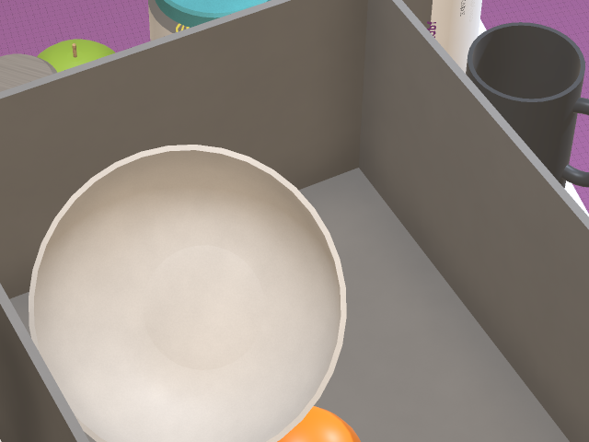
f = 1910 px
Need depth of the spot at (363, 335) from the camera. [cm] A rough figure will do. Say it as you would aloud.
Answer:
one hundred seventeen centimetres
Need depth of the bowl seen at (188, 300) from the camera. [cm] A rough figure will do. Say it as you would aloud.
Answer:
one hundred four centimetres
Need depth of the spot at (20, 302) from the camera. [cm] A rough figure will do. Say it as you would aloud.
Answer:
one hundred nineteen centimetres
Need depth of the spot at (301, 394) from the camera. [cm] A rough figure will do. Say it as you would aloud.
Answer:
one hundred one centimetres
